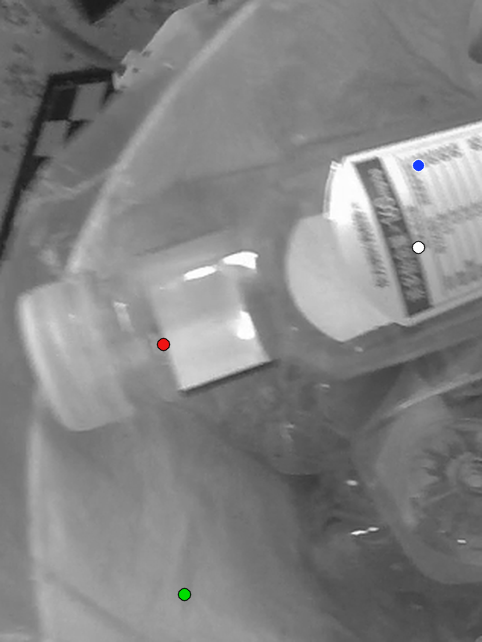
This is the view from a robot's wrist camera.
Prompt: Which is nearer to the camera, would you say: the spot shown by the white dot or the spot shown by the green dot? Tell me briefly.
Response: The spot shown by the white dot is nearer the lens.

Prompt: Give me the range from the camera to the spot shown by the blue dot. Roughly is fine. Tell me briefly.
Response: Approximately 15 centimetres.

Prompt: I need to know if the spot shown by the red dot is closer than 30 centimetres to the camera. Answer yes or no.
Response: yes

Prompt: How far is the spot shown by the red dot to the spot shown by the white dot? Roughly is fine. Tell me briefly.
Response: Just about 7 centimetres.

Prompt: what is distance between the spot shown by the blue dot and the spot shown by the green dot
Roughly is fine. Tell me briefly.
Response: Somewhere around 15 centimetres.

